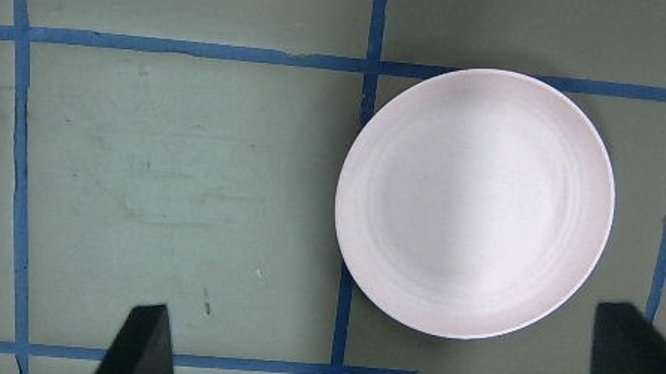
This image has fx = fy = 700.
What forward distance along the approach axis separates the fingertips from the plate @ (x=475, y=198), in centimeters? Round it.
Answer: The plate @ (x=475, y=198) is 35cm ahead.
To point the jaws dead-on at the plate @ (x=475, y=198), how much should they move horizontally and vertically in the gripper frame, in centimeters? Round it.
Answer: You'd move 9cm right and 7cm down.
